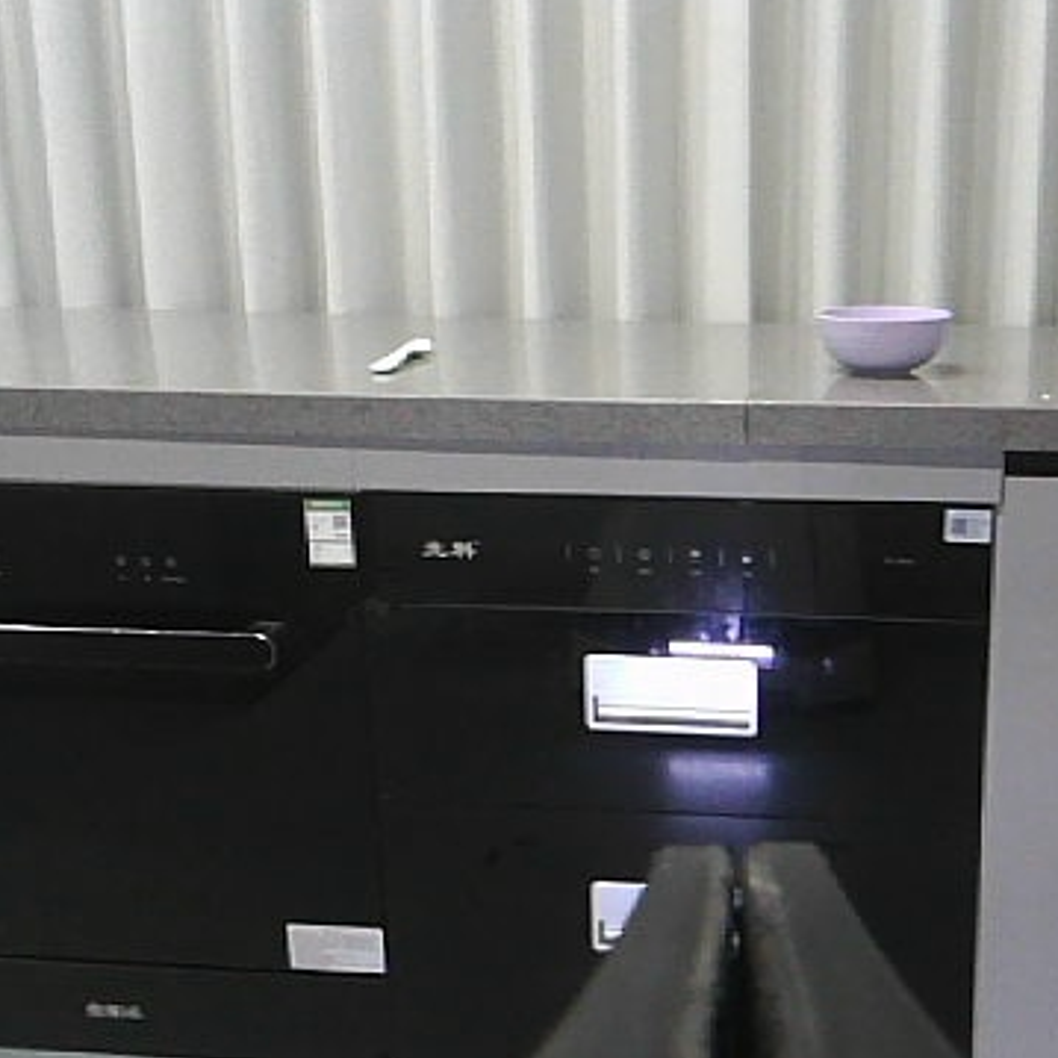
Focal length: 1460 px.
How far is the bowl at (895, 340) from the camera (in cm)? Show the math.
Real size ~ 11.1 cm
Endpoints: (823, 340), (941, 340)
Size in pixels = 941 - 823 = 118 px
Depth = focal length * real size / size in pixels = 1460 * 11.1 / 118 = 137.3 cm
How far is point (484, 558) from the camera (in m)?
1.335
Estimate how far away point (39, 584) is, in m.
1.385
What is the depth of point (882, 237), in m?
1.847
